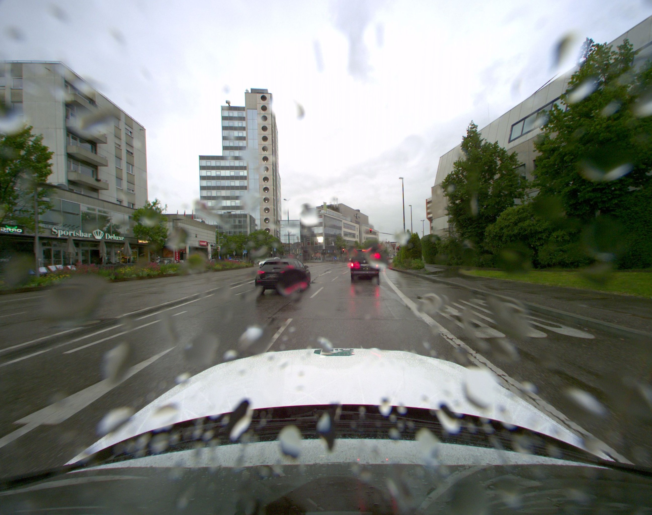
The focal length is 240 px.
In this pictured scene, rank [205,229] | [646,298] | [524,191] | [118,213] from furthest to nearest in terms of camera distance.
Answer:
1. [205,229]
2. [118,213]
3. [524,191]
4. [646,298]

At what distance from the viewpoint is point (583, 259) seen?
44.9 ft

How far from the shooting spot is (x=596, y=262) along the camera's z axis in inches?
534

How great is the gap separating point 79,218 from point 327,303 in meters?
30.3

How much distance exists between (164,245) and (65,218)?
29.3 ft

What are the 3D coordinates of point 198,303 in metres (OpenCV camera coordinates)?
(-4.37, 1.55, 8.05)

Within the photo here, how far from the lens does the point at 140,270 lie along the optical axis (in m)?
17.4

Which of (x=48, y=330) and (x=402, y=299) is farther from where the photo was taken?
(x=402, y=299)

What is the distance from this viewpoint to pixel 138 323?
571 centimetres

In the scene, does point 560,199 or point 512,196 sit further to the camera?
point 512,196

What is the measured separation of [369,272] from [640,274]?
36.4ft

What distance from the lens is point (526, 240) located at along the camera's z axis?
1683 centimetres

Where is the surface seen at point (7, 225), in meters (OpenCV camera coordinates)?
(-20.83, -1.94, 15.73)

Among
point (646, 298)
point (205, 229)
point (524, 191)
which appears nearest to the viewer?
point (646, 298)

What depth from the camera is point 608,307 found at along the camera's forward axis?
6.27m

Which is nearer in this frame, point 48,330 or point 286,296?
point 48,330

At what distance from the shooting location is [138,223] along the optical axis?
28242 mm

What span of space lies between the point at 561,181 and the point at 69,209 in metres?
39.1

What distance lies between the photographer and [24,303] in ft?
27.7

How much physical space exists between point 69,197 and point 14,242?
17.9 ft

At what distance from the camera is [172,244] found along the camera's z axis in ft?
118

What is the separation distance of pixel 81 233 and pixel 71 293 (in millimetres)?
18275

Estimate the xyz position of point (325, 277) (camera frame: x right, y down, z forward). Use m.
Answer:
(-0.34, 1.41, 16.56)
